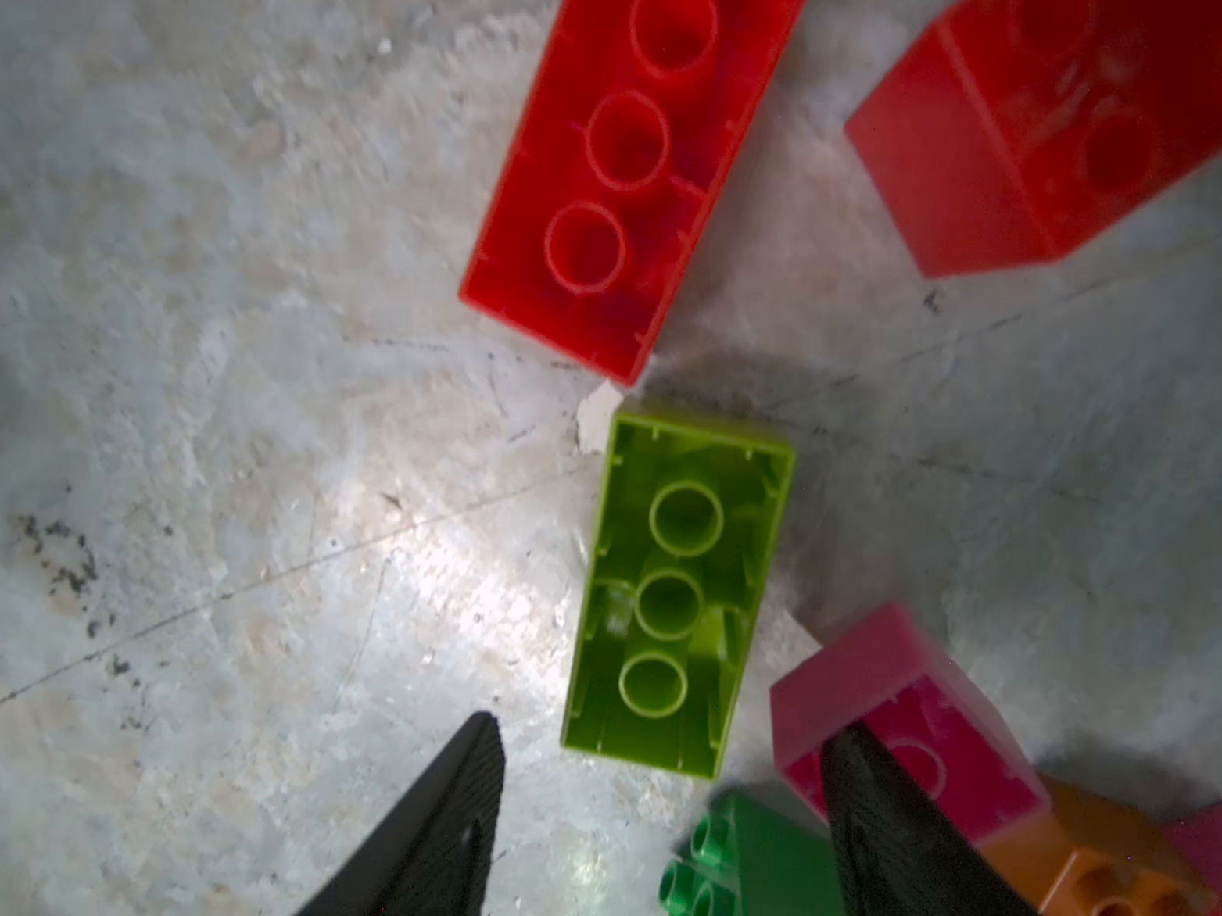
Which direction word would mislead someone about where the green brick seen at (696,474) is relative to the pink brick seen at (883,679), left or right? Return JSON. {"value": "right"}
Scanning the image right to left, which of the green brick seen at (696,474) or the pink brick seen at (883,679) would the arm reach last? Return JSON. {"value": "the green brick"}
